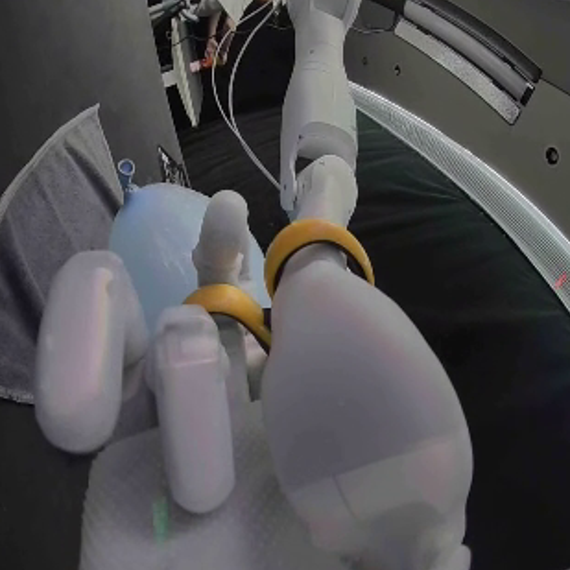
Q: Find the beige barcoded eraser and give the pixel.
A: beige barcoded eraser not found
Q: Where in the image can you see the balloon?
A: (x=172, y=237)
